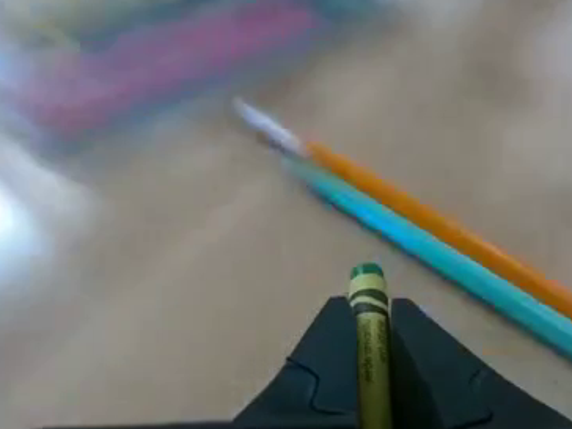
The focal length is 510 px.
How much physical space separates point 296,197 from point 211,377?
0.064m

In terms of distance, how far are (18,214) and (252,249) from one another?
0.230 feet

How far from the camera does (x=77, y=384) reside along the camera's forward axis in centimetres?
11.6

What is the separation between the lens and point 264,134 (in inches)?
7.17

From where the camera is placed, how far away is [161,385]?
0.115 m

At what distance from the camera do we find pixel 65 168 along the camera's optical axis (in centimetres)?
17.0

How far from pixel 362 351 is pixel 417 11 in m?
0.222

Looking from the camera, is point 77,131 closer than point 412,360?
No

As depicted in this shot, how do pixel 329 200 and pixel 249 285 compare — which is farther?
pixel 329 200

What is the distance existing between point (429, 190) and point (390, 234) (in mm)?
28

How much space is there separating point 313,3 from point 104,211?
16.1 centimetres

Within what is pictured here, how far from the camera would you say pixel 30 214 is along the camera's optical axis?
0.510 ft

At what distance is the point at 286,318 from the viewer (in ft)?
0.417

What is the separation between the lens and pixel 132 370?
0.118 metres

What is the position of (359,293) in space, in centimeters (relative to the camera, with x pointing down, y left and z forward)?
(1.6, -1.5, 10.3)

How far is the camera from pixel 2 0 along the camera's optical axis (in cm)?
26.0

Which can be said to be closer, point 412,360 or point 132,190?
point 412,360

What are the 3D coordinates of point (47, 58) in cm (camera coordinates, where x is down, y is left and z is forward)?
(-6.3, 9.6, 22.0)

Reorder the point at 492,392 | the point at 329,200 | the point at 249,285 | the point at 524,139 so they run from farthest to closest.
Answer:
the point at 524,139, the point at 329,200, the point at 249,285, the point at 492,392

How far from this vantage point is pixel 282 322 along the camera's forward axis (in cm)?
12.6

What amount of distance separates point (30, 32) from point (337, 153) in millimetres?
155

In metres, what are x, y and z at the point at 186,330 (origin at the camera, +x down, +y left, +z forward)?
(0.028, 0.024, 0.125)

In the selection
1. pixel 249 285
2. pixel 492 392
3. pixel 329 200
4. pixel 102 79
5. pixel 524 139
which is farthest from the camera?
pixel 102 79
